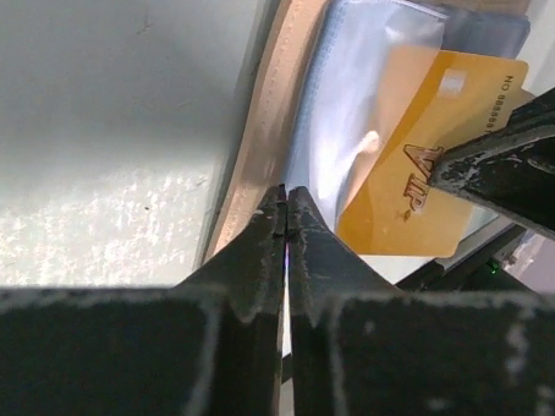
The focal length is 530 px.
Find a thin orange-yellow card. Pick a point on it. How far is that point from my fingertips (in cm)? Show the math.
Where the fingertips would meet: at (287, 202), depth ≈ 14.9 cm
Thin orange-yellow card: at (402, 219), depth ≈ 19.9 cm
Forward = object depth - fingertip depth = 19.9 - 14.9 = 5.0 cm
Right of the fingertips ≈ 4.3 cm
Down from the fingertips ≈ 1.3 cm
Straight-line distance = sqrt(forward^2 + right^2 + down^2) = sqrt(5.0^2 + 4.3^2 + 1.3^2) = 6.7 cm
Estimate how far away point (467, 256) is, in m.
0.43
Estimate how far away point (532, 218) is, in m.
0.19
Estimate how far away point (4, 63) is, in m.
0.09
